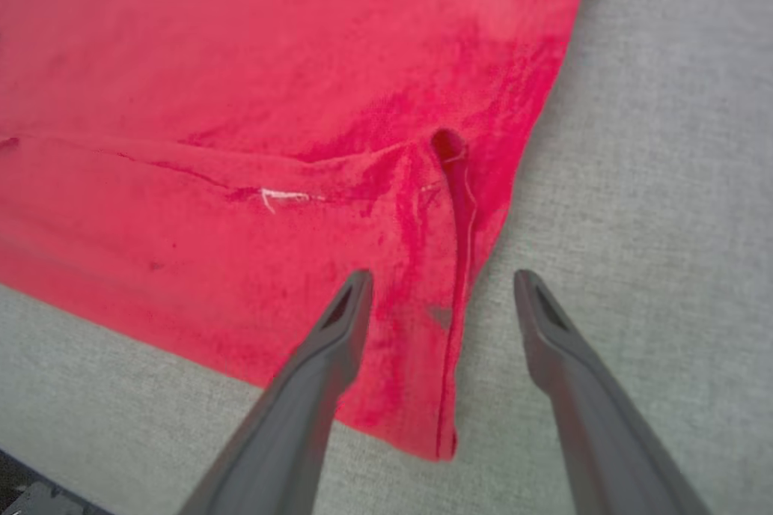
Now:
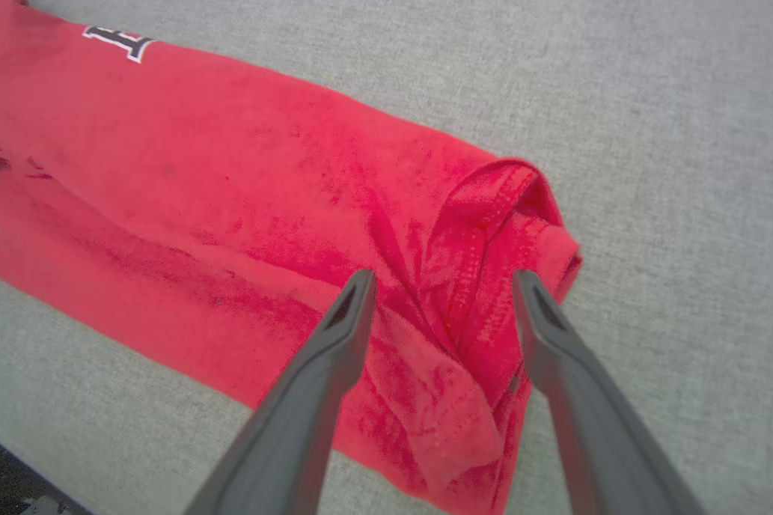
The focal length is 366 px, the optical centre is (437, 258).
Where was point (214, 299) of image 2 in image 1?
[159, 271]
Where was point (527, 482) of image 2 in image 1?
[477, 428]
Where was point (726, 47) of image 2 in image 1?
out of view
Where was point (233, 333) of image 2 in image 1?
[181, 303]
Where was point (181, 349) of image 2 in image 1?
[132, 322]
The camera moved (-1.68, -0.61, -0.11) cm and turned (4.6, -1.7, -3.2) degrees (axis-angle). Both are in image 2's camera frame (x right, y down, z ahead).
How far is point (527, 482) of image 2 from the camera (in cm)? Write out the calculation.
In image 1: (477, 428)
Lens distortion: small
Corrected for the turn = (477, 428) rotated by (-4.6, 1.7, 3.2) degrees = (479, 468)
Shift in x = 479 − 527 = -48 px
Pixels from centre = 479 − 437 = 42 px
Depth = (focal length × move right − pixels from centre × move ahead) / shift = (366 × (-1.68) − 42 × (-0.11)) / (-48) = (-614.88 − (-4.62)) / (-48) = -610.26 / (-48) = 12.7 cm
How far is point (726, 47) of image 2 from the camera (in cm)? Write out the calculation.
In image 1: out of view, so can't triangulate
Estimated depth ≈ 16.5 cm
